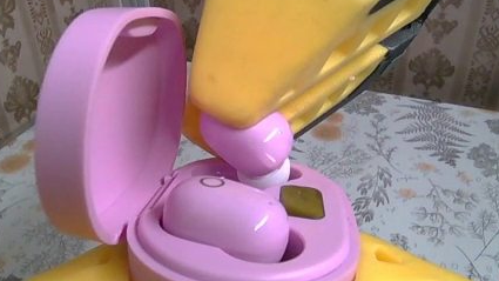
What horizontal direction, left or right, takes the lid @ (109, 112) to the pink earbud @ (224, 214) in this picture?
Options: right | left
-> right
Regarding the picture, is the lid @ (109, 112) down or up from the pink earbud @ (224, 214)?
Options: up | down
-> up
